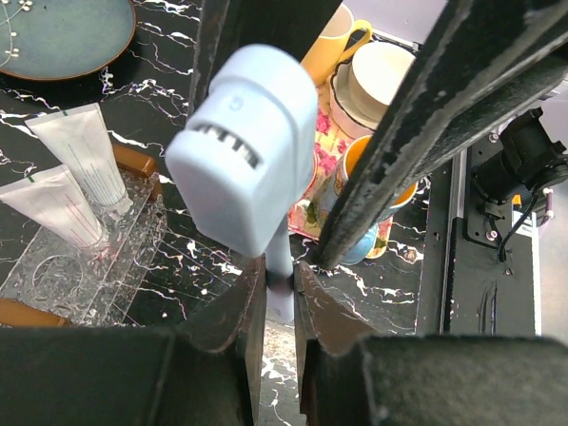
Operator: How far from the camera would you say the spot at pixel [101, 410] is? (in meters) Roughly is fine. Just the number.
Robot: 0.03
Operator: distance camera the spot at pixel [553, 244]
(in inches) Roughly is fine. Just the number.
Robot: 21
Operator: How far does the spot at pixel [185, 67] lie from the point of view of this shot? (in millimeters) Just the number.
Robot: 538
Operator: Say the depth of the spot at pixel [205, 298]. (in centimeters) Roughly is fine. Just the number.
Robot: 42
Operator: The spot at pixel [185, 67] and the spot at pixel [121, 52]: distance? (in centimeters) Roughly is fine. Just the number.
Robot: 9
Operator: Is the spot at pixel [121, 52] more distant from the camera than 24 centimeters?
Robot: yes
